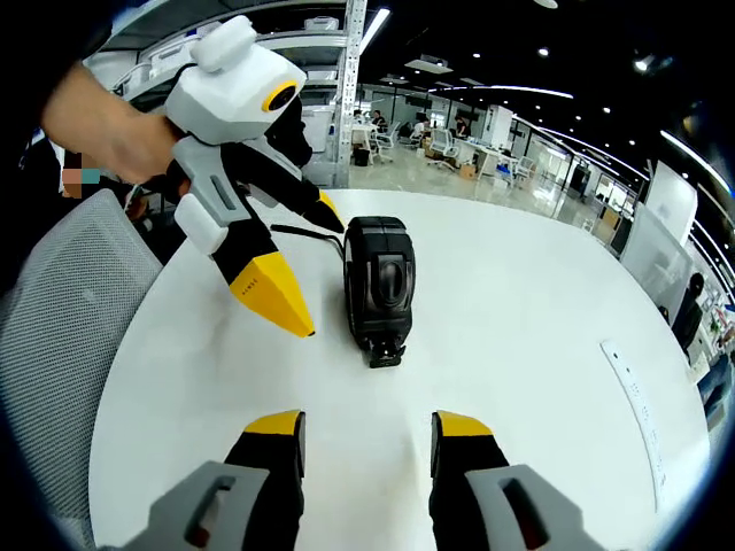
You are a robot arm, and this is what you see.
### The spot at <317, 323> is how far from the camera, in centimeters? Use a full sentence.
Along the camera's viewing axis, the spot at <317, 323> is 19.3cm out.

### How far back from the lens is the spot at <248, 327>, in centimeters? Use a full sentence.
The camera is separated from the spot at <248, 327> by 17.9cm.

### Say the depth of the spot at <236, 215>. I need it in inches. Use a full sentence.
The depth of the spot at <236, 215> is 3.8in.

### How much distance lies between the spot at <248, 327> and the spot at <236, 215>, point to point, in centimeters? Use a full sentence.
The straight-line distance between the spot at <248, 327> and the spot at <236, 215> is 11.1cm.

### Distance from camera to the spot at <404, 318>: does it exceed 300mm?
no

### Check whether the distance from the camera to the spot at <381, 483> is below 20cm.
yes

